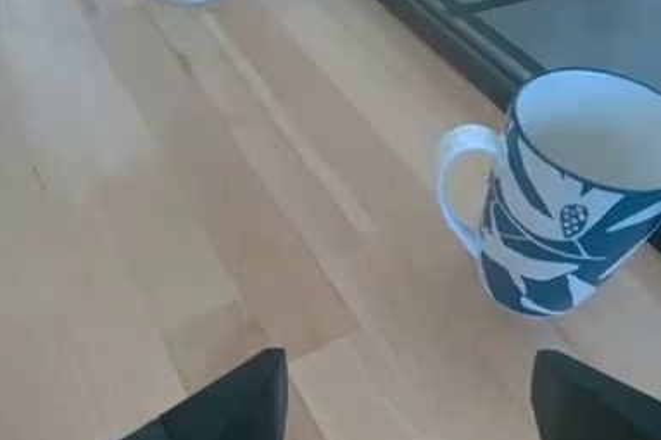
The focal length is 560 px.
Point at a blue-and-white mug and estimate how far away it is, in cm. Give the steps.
Pixel: (601, 149)
Edge pixels: (517, 92), (626, 260)
Apparent size = sqrt((626 - 517)**2 + (260 - 92)**2) = 200 px
Real size ~ 9.3 cm
Distance from the camera = focal length * real size / apparent size = 560 * 9.3 / 200 = 26.0 cm
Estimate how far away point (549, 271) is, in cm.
27.4
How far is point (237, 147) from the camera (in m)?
0.380
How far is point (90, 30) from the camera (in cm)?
44.8
